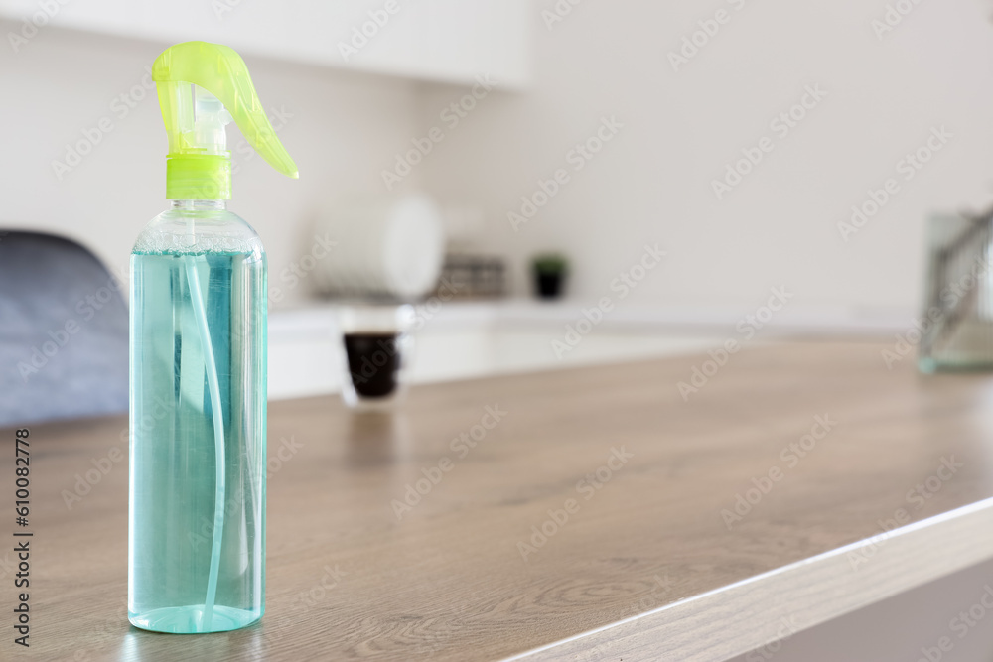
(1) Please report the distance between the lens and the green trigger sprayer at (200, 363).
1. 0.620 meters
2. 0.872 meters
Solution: 1
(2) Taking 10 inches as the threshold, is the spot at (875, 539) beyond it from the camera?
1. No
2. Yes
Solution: 2
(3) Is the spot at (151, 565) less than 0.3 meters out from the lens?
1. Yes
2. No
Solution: 2
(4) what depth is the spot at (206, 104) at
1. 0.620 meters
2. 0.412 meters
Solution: 1
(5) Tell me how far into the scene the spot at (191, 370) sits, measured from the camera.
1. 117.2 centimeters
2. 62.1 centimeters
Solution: 2
